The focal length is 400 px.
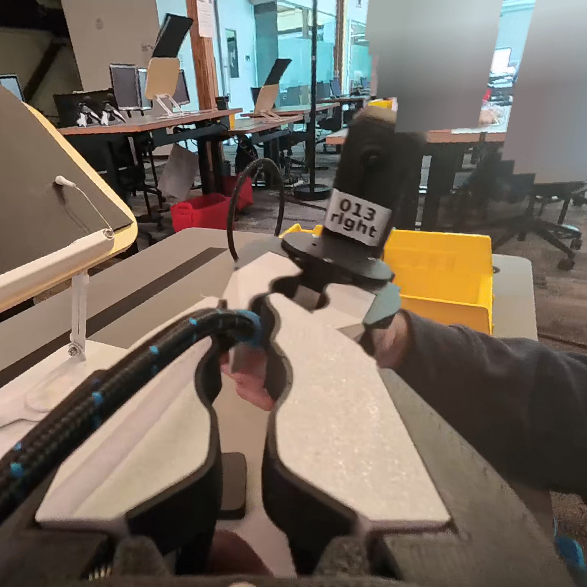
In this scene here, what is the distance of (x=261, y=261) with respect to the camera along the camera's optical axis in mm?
227

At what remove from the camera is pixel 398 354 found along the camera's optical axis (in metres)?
0.315

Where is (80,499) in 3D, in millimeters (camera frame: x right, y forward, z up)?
(-35, 59, -34)

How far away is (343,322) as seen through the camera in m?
0.191

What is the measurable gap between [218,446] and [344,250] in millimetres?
212

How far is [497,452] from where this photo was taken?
0.337 metres

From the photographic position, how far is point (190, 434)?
7.3 centimetres

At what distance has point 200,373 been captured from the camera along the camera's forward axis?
9.0 centimetres

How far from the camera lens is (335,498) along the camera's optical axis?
0.064 m

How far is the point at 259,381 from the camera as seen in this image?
245 mm

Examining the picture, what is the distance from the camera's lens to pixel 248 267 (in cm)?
21.3

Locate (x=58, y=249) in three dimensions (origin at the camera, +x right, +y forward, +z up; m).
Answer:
(-0.240, 0.381, 0.043)

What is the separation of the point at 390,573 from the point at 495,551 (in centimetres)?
1.6

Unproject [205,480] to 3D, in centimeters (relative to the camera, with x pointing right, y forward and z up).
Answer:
(-1.6, 6.5, -3.3)

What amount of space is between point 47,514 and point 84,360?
50.5 cm
